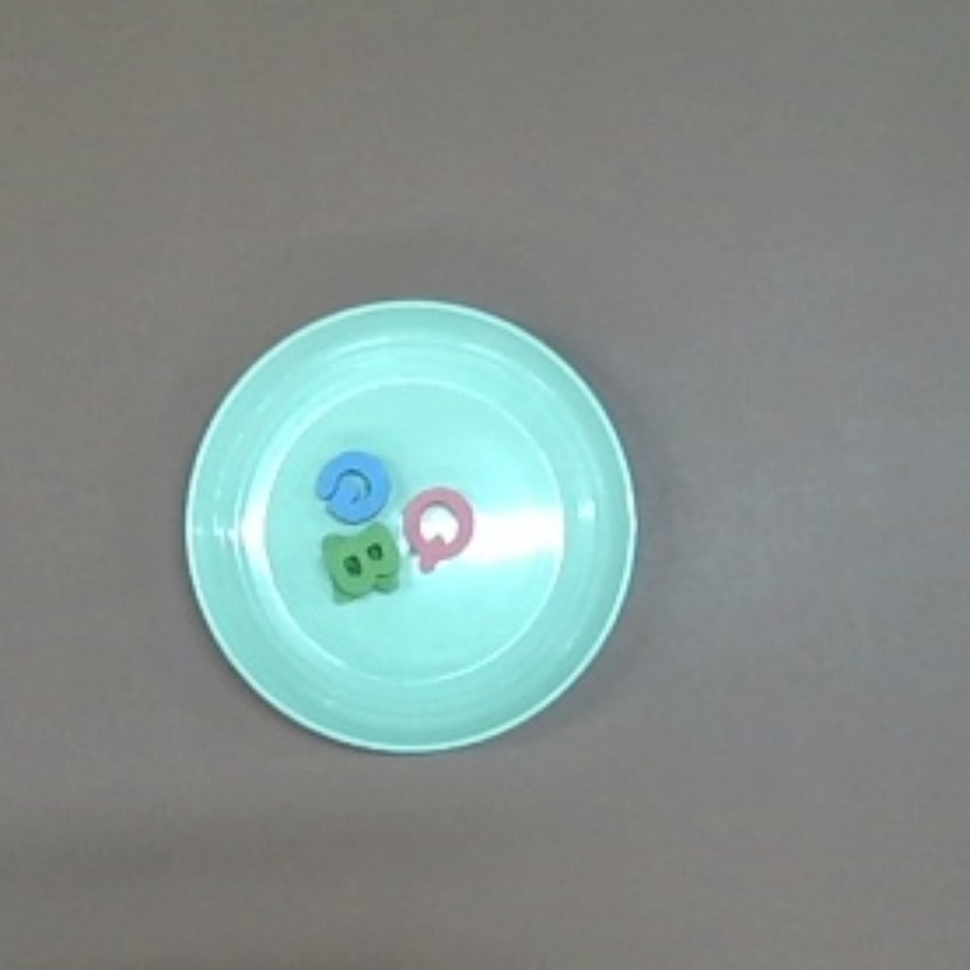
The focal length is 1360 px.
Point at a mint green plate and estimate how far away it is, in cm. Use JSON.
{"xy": [442, 660], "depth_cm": 61.6}
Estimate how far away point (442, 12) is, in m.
0.613
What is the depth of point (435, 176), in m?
0.616
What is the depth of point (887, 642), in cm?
61.9
